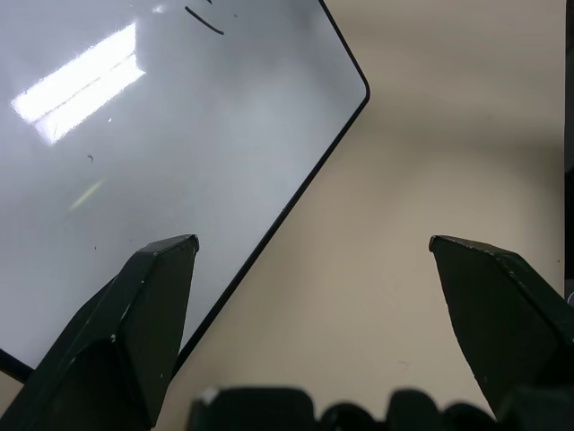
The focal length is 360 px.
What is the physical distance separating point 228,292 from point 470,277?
130 millimetres

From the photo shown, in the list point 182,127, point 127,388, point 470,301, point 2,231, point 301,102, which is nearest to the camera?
point 127,388

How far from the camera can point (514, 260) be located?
0.074 meters

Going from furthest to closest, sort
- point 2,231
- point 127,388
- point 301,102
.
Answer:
1. point 301,102
2. point 2,231
3. point 127,388

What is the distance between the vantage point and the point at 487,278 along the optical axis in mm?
77

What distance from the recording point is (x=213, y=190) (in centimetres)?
18.5

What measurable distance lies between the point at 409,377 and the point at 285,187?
125 mm

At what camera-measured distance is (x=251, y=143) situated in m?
0.204

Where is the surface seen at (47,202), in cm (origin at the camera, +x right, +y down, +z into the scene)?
(-9.2, -0.6, 13.4)

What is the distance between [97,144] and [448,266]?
14.1cm

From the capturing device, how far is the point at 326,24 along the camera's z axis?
26.3 cm

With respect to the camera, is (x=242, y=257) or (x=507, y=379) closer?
(x=507, y=379)

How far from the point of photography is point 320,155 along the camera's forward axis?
0.815 ft

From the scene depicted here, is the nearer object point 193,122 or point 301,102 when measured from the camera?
point 193,122

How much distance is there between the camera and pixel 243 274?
19.6 cm

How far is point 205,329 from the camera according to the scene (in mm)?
177

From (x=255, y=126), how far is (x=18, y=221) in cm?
12.5

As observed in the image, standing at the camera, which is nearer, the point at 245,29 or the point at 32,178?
the point at 32,178

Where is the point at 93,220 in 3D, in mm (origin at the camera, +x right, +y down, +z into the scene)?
(-80, 1, 144)

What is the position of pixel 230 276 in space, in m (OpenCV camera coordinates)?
(-0.030, 0.032, 0.189)

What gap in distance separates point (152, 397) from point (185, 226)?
0.360ft

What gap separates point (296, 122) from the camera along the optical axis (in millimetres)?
232

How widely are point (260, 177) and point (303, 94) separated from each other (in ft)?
0.239
